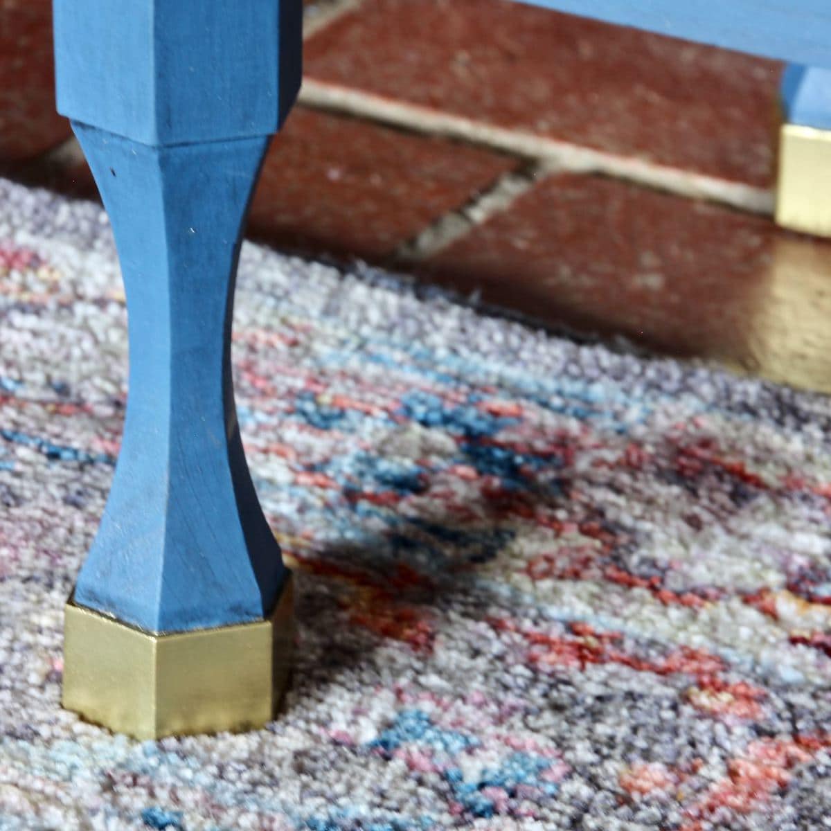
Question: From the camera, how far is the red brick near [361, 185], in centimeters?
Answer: It's roughly 89.3 centimeters from the lens.

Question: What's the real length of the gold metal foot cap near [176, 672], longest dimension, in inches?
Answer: Around 2.0 inches long.

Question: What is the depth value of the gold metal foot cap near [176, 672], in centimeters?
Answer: About 54.3 centimeters from the camera.

